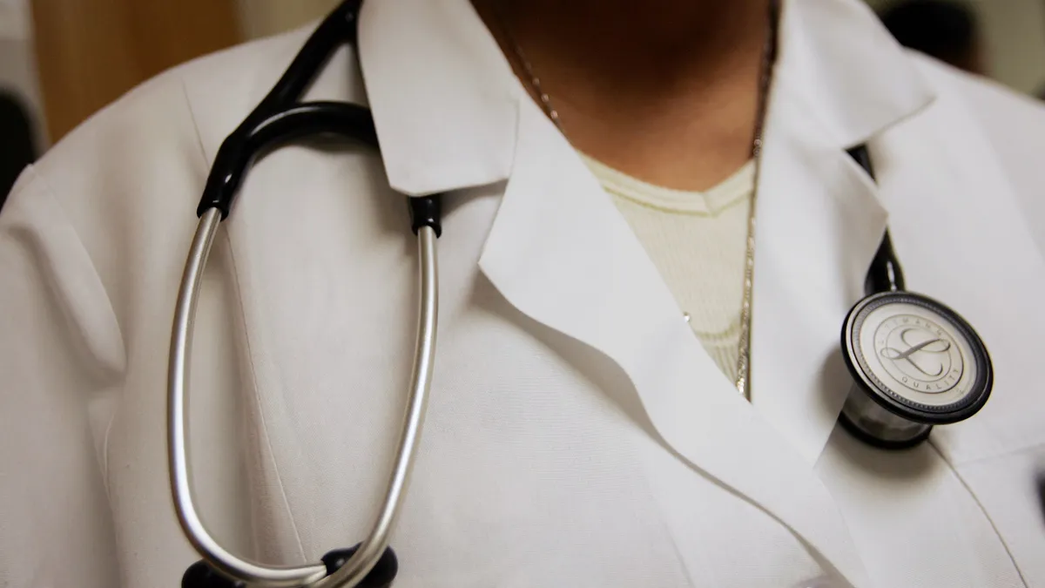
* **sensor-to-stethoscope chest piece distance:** 25 cm
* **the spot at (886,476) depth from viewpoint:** 25 cm
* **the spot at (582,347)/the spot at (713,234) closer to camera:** the spot at (582,347)
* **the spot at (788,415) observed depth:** 25 cm
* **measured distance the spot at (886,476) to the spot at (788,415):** 3 cm
